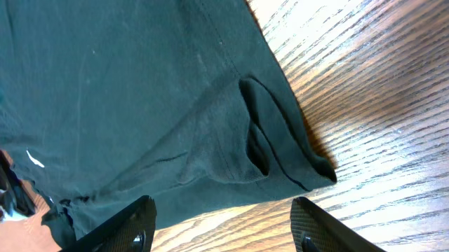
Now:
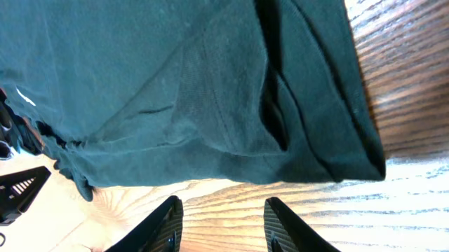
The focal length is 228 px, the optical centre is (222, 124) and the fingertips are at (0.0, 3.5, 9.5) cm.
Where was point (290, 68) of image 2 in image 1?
[264, 122]
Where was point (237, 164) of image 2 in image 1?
[238, 191]
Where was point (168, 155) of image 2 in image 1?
[178, 196]
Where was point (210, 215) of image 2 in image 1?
[213, 250]
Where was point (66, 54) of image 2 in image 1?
[91, 121]
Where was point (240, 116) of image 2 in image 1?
[236, 154]
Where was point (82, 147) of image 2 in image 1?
[92, 201]
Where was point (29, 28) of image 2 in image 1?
[58, 102]
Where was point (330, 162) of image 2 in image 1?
[297, 179]
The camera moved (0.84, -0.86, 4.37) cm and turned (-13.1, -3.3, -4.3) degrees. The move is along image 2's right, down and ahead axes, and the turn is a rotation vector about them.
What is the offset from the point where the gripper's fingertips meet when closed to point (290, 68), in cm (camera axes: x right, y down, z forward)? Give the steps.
Same point in image 1: (264, 122)
Lens distortion: small
Corrected for the turn = (264, 122) rotated by (13.1, 3.3, 4.3) degrees = (281, 72)
Disparity in x = 281 - 290 = -9 px, too small to triangulate
Depth ≈ 8.1 cm
Right of the camera = (x - centre x) * depth / focal length = (290 - 222) * 8.1 / 228 = 2.4 cm
Down from the camera = (y - centre y) * depth / focal length = (68 - 124) * 8.1 / 228 = -2.0 cm
Offset = (right, down, depth) - fingertips = (2.4, -2.0, 8.1) - (0.0, 3.5, 9.5) = (2.4, -5.5, -1.4) cm
Between the fingers? no
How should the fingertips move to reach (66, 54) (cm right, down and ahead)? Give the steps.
Same point in image 1: (91, 121)
Lens distortion: small
Corrected for the turn = (91, 121) rotated by (13.1, 3.3, 4.3) degrees = (106, 59)
Disparity in x = 106 - 66 = 40 px
Pixels from centre = 106 - 222 = -116 px
Depth = (focal length * move right - pixels from centre * move ahead) / disparity = (228 * 0.84 - (-116) * 4.37) / 40 = (191.52 - (-506.92)) / 40 = 698.44 / 40 = 17.5 cm
Right of the camera ≈ -12.1 cm
Down from the camera ≈ -5.5 cm
Offset = (right, down, depth) - fingertips = (-12.1, -5.5, 17.5) - (0.0, 3.5, 9.5) = (-12.1, -9.0, 8.0) cm
Between the fingers? no
